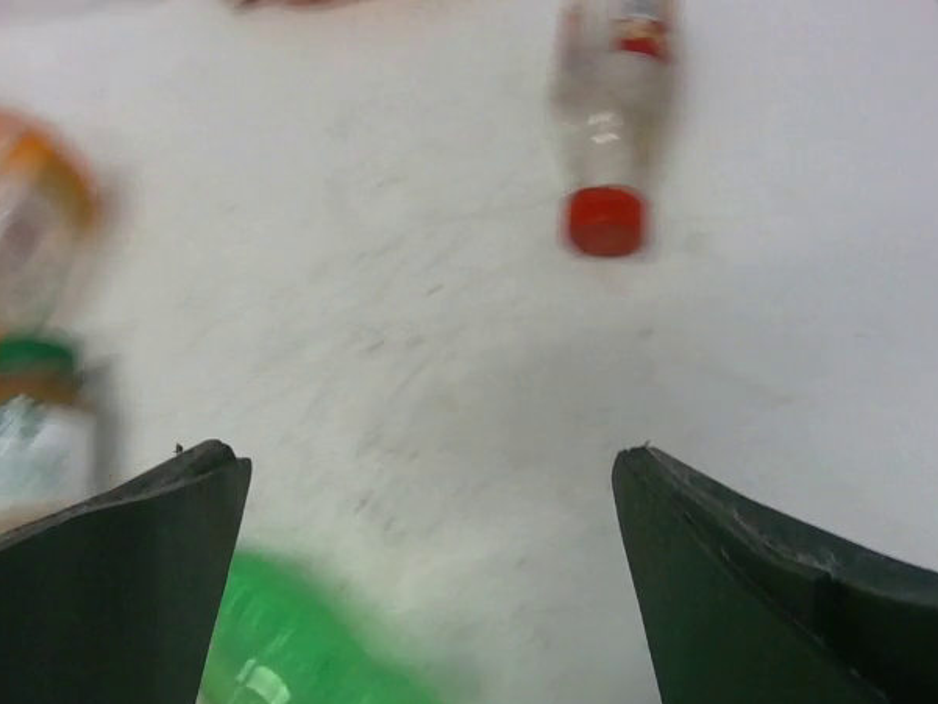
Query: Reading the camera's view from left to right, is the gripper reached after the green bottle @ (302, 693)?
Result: yes
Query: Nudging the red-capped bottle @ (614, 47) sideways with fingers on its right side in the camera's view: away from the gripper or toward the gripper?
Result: toward the gripper
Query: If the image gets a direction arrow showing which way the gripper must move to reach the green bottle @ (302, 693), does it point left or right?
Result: left
